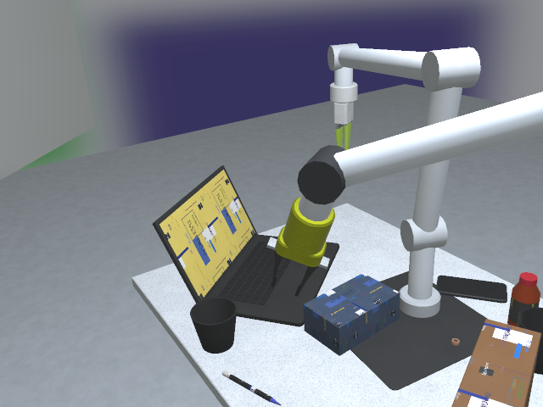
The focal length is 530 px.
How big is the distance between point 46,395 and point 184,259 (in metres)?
1.40

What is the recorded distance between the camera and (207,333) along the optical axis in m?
0.97

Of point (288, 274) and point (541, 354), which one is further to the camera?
point (288, 274)

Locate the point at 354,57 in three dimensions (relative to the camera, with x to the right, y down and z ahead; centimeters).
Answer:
(19.1, -33.7, 121.3)

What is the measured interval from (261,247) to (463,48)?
70.9 centimetres

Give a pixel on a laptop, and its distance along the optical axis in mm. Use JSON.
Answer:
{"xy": [234, 255], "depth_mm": 1288}

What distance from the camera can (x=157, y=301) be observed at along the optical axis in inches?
46.23

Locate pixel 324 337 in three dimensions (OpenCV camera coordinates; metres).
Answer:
(0.100, 0.252, 0.992)

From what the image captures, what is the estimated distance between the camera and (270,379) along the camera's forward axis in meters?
0.93

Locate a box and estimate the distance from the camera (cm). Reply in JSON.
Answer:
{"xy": [351, 313], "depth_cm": 98.1}

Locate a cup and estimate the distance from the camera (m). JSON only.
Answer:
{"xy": [214, 314], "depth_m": 1.044}

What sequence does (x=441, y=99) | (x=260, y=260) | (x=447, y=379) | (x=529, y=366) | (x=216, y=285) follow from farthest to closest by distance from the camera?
1. (x=260, y=260)
2. (x=216, y=285)
3. (x=447, y=379)
4. (x=441, y=99)
5. (x=529, y=366)

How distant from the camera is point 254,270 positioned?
1.24m

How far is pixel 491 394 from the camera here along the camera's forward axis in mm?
490

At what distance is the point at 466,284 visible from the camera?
3.745 feet

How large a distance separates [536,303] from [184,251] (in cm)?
69.9

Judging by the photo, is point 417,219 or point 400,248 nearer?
point 417,219

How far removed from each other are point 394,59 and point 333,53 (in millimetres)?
365

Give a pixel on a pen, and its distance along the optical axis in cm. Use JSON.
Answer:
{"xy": [249, 387], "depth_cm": 90.4}

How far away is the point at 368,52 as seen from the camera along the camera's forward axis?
3.731 feet

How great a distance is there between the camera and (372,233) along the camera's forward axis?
1.40m
